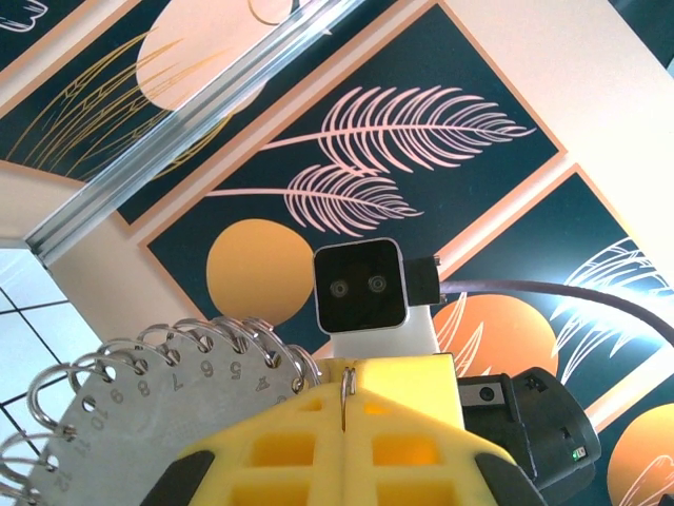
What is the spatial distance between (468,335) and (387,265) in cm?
52.6

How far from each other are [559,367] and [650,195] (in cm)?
31.0

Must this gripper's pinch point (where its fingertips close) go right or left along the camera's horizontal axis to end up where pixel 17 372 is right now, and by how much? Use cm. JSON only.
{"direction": "left", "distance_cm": 34.0}

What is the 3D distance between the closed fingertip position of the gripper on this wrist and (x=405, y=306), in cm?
10.4

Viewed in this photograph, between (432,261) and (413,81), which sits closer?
(432,261)

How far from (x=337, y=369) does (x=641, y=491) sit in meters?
0.831

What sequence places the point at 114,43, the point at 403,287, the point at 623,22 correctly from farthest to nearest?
the point at 623,22 → the point at 114,43 → the point at 403,287

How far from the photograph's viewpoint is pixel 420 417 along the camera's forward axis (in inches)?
2.95

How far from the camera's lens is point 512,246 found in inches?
26.24

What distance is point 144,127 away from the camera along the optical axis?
61.7 cm

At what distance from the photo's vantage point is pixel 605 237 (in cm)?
66.2

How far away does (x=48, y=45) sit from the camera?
393 millimetres

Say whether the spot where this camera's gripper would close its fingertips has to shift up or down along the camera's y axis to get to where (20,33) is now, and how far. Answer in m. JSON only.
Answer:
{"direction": "up", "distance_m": 0.230}

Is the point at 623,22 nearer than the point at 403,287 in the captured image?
No

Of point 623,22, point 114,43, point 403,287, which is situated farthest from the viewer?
point 623,22

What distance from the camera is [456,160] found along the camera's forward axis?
66.6 centimetres

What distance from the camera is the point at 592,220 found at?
0.662 meters

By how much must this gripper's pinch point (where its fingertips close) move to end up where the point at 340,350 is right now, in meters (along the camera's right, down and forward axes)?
(0.001, 0.010, 0.102)

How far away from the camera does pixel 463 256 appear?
0.669m

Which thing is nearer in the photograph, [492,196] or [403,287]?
[403,287]

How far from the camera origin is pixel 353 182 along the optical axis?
2.201 ft

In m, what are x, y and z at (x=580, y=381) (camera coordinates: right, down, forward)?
(0.398, 0.203, 0.668)

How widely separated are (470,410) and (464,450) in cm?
11.9

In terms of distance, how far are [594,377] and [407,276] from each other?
2.080 feet

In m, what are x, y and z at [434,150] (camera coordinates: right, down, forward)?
(0.159, -0.168, 0.666)

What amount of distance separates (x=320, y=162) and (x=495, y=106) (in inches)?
11.56

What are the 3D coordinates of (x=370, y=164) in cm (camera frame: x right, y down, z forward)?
(5.7, -14.5, 67.0)
